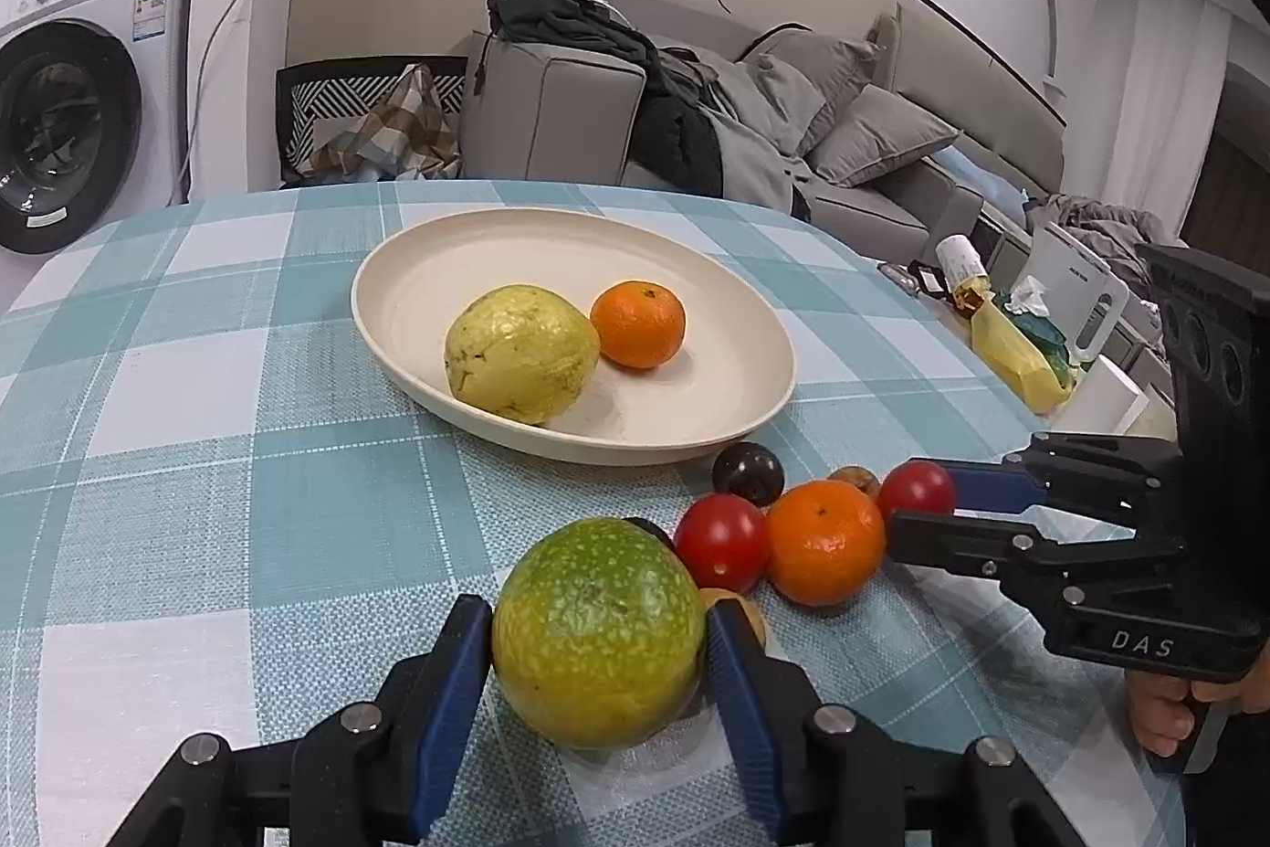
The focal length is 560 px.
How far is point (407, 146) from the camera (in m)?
1.194
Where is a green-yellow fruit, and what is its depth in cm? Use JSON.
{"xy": [600, 642], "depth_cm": 10.1}
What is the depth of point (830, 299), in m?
0.371
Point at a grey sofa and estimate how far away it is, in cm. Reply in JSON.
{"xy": [552, 112], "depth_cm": 78.5}
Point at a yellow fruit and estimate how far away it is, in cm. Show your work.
Location: (519, 352)
Opposite edges: (451, 324), (589, 379)
Size in pixels = √((589 − 451)² + (379 − 324)²) = 149 px
Real size ≈ 5.0 cm
Depth = focal length × real size ÷ size in pixels = 560 × 5.0 ÷ 149 = 18.8 cm
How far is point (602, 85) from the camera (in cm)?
76.5
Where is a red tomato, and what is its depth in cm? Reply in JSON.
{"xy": [915, 486], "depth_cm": 16.9}
